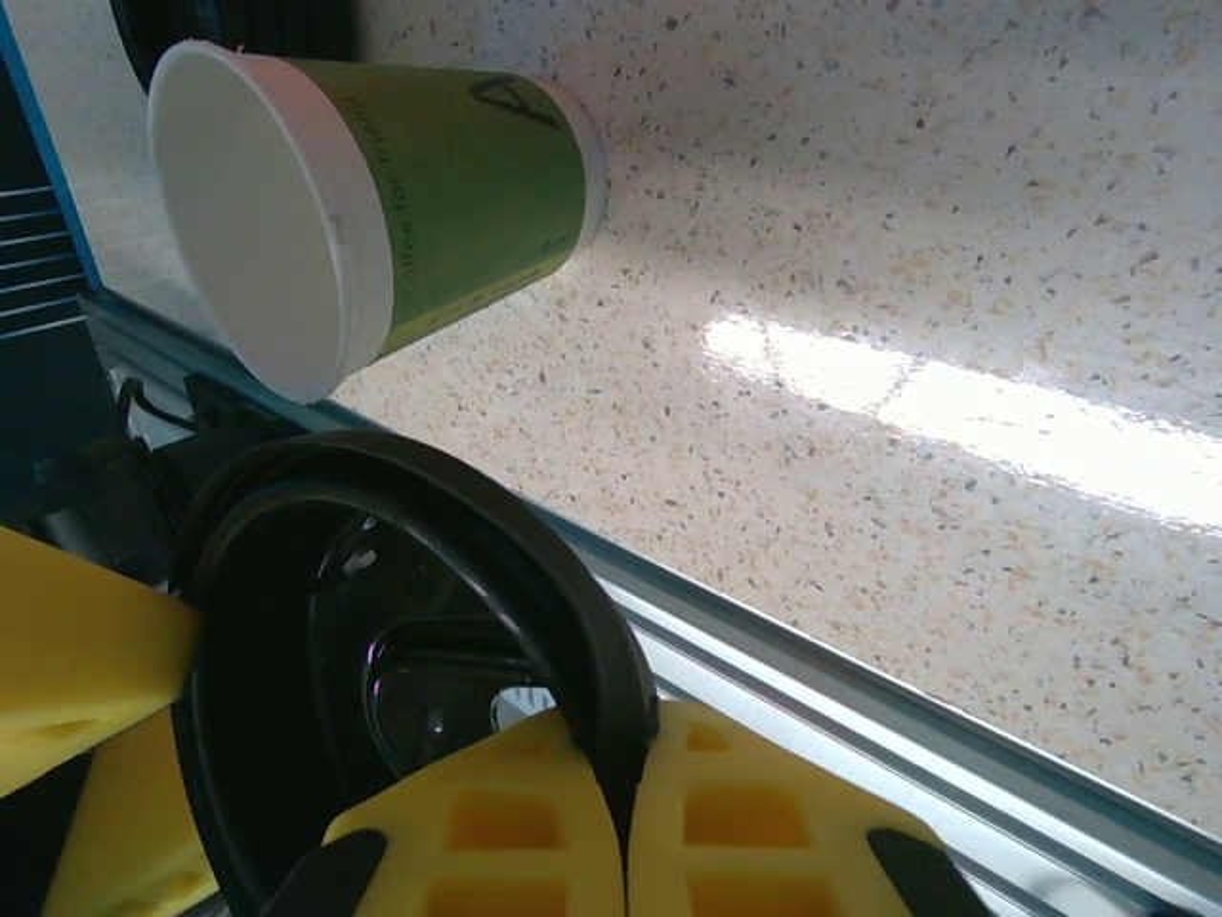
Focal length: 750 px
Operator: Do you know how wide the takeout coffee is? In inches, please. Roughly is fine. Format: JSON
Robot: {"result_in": 3}
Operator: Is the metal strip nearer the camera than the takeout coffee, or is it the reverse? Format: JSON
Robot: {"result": "takeout coffee"}
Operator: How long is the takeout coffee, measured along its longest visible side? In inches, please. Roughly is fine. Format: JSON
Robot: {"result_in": 5}
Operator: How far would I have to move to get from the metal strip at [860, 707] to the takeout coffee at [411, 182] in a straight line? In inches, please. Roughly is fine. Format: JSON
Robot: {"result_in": 9}
